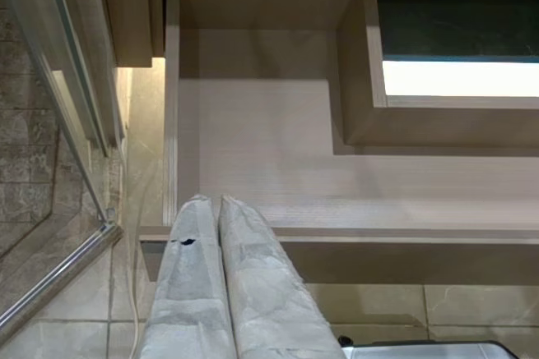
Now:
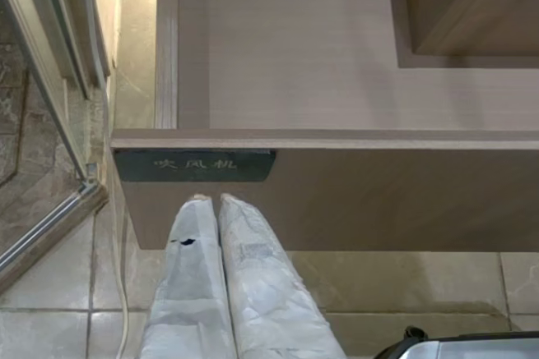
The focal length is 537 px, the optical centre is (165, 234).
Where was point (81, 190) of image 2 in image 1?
[102, 229]
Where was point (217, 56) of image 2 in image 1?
[206, 145]
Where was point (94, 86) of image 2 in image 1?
[112, 146]
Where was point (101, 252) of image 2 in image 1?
[117, 276]
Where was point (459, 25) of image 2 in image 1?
[372, 131]
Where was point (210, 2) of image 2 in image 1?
[201, 105]
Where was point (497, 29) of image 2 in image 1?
[399, 133]
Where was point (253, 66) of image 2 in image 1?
[231, 153]
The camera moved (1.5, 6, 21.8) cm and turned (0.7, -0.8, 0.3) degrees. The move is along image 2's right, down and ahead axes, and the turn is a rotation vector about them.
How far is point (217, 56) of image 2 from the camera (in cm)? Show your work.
In image 1: (206, 145)
Lens distortion: small
With the camera's turn undone = (206, 145) rotated by (-0.7, 0.8, -0.3) degrees = (213, 151)
Shift in y = 151 - 56 = 95 px
Pixels from centre = 151 - 234 = -83 px
Depth = (focal length × move down - pixels from centre × move ahead) / shift = (537 × 6 - (-83) × 21.8) / 95 = (3222 - (-1809.4)) / 95 = 5031.4 / 95 = 53.0 cm
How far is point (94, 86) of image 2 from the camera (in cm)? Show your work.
In image 1: (112, 146)
Lens distortion: small
With the camera's turn undone = (112, 146) rotated by (-0.7, 0.8, -0.3) degrees = (119, 153)
Shift in y = 153 - 86 = 67 px
Pixels from centre = 153 - 234 = -81 px
Depth = (focal length × move down - pixels from centre × move ahead) / shift = (537 × 6 - (-81) × 21.8) / 67 = (3222 - (-1765.8)) / 67 = 4987.8 / 67 = 74.4 cm
